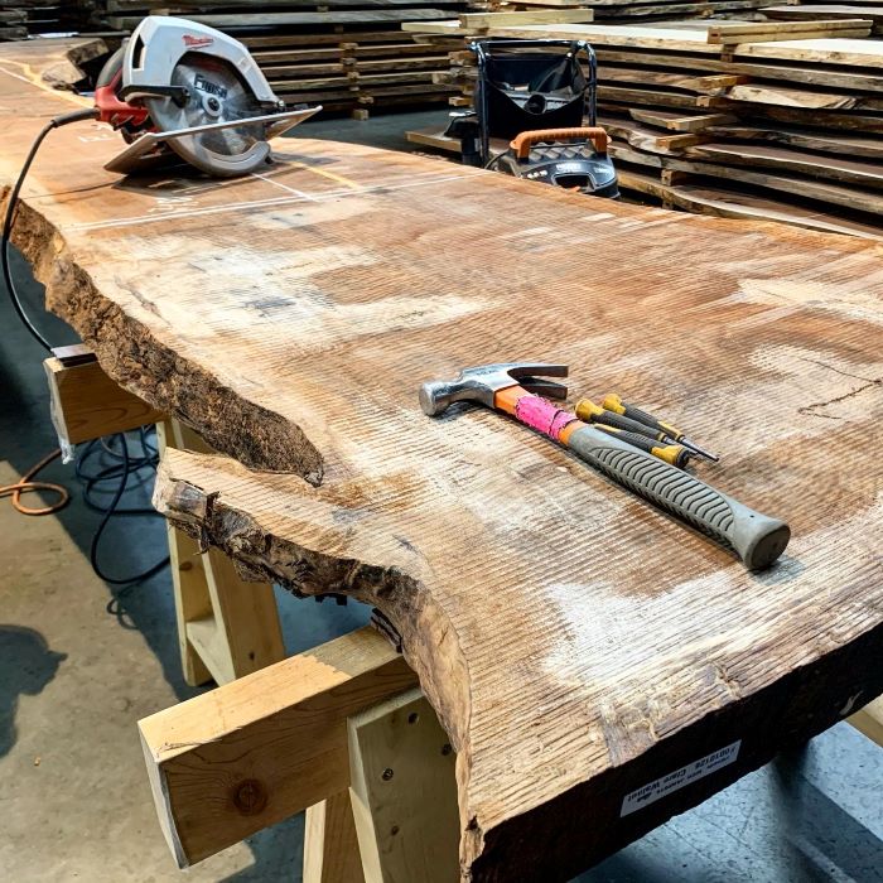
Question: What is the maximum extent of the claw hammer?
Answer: 0.32 m

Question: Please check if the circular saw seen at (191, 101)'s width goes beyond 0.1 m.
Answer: yes

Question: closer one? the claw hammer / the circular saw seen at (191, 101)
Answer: the claw hammer

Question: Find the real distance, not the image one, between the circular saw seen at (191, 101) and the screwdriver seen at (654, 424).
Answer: 1.08 m

